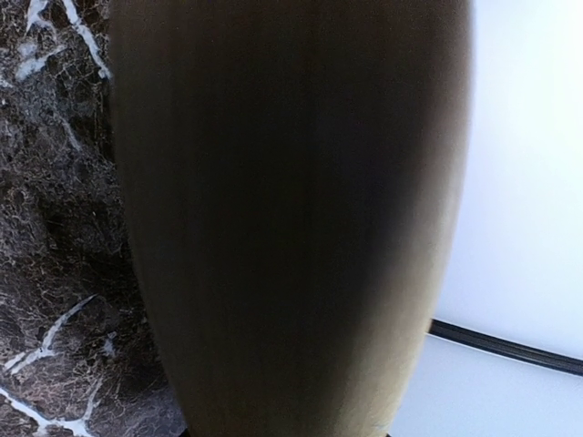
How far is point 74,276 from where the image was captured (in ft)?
0.457

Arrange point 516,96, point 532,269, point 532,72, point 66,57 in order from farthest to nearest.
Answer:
point 532,269
point 516,96
point 532,72
point 66,57

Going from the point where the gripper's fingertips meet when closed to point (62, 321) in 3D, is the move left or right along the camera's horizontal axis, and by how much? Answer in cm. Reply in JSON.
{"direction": "left", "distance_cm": 12.2}

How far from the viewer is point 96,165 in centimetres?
13.9

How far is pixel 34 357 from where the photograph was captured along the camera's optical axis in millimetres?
121

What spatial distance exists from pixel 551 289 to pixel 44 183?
0.791 meters

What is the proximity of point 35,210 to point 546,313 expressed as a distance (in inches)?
33.07

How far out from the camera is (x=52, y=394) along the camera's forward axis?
0.130 meters

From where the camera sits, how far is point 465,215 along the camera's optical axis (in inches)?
21.47

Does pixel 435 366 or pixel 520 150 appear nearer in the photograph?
pixel 520 150

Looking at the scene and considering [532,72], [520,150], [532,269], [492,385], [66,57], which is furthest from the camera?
[492,385]

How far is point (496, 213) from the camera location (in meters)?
0.503

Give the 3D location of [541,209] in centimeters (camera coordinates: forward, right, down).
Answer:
(43.8, 47.6, -1.7)

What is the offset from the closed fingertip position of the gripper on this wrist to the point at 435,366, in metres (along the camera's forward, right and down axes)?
(0.538, 0.367, 0.303)

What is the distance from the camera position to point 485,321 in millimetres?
625

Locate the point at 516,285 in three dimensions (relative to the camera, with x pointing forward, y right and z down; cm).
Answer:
(53.3, 50.5, 14.3)

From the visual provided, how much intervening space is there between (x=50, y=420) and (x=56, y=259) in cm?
10.8

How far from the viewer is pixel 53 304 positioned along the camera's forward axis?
0.130m

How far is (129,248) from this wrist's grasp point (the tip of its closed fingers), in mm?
120

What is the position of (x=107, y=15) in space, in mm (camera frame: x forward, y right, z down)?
(119, -91, -105)

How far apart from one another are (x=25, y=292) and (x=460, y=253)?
2.286 ft

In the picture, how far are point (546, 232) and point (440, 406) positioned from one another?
0.425 metres

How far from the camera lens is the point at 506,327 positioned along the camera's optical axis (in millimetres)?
592

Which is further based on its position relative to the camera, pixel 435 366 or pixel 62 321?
pixel 435 366

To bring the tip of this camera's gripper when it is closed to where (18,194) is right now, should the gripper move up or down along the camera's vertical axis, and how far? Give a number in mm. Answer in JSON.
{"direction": "up", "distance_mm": 63}
